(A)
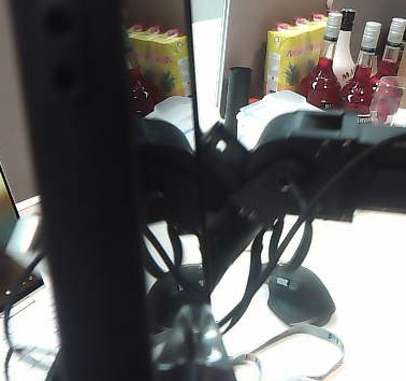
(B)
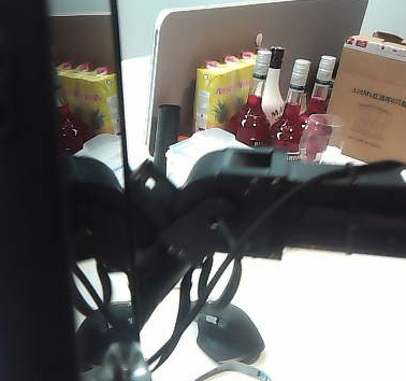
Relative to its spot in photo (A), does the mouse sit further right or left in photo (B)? left
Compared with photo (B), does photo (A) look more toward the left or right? left
